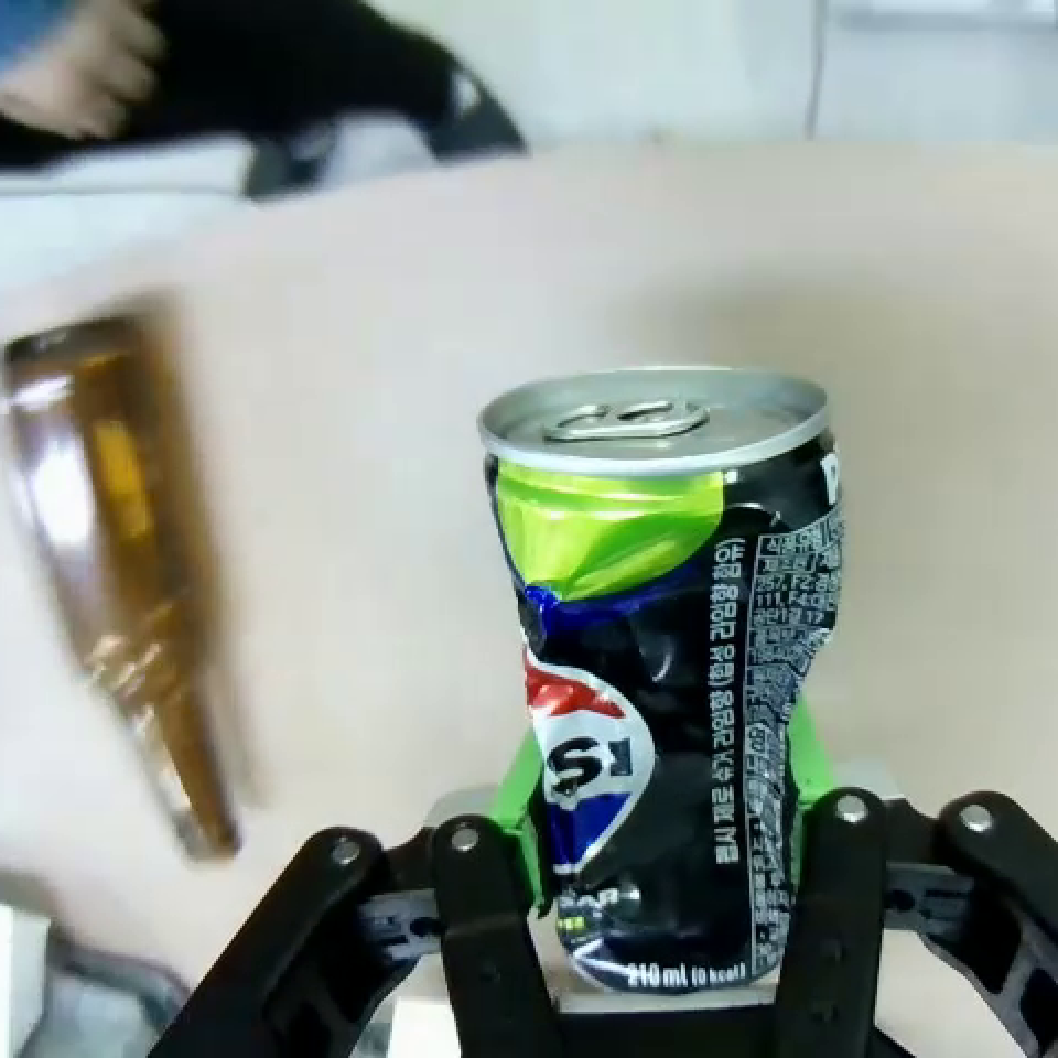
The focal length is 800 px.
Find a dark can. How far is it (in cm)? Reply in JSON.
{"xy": [666, 497], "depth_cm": 10.0}
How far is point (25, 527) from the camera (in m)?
0.252
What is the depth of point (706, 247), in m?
0.207
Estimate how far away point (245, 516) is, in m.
0.243
